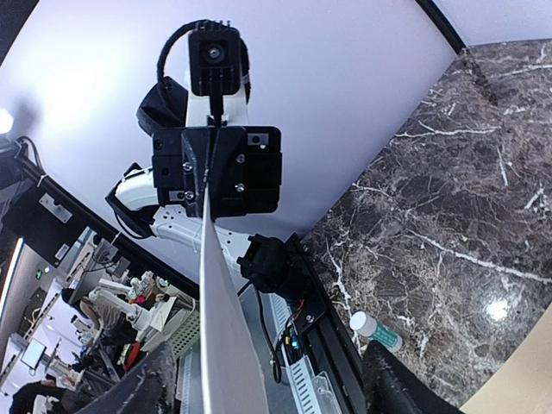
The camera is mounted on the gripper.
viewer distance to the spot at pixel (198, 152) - 7.9 inches
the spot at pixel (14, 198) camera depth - 25.0 inches
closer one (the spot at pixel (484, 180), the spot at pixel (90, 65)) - The spot at pixel (484, 180)
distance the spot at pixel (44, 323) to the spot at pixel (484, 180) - 158.1 inches
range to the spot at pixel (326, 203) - 29.1 inches
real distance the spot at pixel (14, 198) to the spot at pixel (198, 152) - 32.0 inches
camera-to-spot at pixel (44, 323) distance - 103.7 inches
